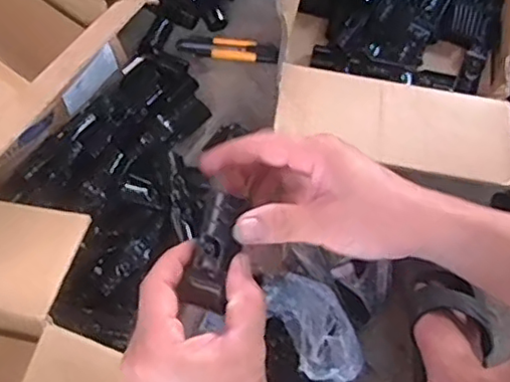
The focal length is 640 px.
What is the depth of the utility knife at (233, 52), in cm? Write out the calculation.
Opposite edges: (176, 45), (279, 54)
Physical size across the view ≈ 15.3 cm
Size in the image = √((279 − 176)² + (54 − 45)²) = 103 px
Distance = focal length × physical size / size in the image = 640 × 15.3 / 103 = 95.1 cm
